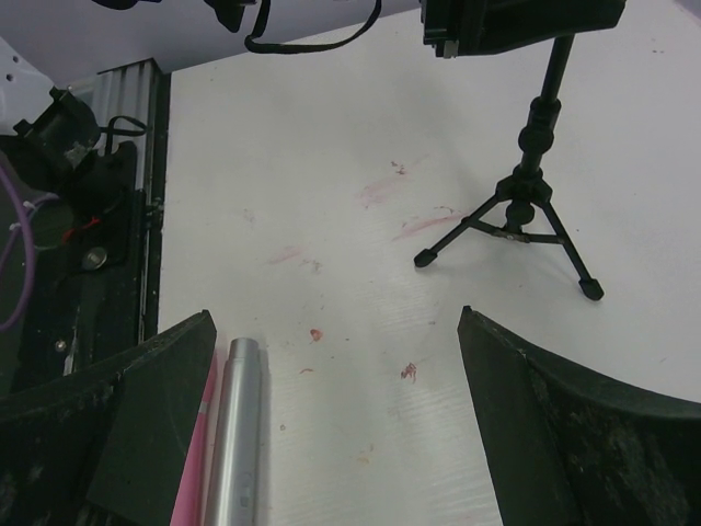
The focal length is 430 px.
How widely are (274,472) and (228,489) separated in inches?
1.64

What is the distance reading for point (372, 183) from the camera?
48.5 cm

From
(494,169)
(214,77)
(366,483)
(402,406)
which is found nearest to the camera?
(366,483)

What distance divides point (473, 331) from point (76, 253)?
50.3 cm

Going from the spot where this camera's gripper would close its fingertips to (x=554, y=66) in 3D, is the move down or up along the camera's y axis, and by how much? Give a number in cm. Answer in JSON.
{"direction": "up", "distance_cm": 14.1}

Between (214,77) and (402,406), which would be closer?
(402,406)

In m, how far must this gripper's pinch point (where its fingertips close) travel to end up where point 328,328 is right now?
0.258

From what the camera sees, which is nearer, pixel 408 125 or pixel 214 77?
pixel 408 125

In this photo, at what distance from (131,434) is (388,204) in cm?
39.7

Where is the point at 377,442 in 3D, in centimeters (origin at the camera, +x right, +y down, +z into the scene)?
(1.9, 14.3, 34.7)

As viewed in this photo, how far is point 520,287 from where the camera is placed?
0.396 meters

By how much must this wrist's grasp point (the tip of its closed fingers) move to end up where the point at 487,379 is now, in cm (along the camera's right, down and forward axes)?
(4.4, 1.2, -2.9)

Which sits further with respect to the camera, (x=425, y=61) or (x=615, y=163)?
(x=425, y=61)

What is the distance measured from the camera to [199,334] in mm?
137

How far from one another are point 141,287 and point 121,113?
31.7cm

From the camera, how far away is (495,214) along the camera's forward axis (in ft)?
1.448

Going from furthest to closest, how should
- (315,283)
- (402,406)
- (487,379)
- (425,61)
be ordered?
1. (425,61)
2. (315,283)
3. (402,406)
4. (487,379)

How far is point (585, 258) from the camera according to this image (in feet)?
1.318

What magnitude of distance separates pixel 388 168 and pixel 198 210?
227 mm

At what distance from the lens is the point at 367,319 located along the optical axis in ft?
1.321

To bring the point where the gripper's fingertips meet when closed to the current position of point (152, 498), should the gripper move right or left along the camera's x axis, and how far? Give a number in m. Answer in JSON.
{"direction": "left", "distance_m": 0.043}

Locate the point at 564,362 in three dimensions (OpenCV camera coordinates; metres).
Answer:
(0.048, 0.022, 0.097)

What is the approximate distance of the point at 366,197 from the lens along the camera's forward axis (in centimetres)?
47.6

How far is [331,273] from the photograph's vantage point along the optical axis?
1.423ft

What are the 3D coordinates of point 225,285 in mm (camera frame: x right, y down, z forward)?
(-133, 21, 445)

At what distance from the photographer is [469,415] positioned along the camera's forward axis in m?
0.347

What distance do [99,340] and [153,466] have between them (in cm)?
39.1
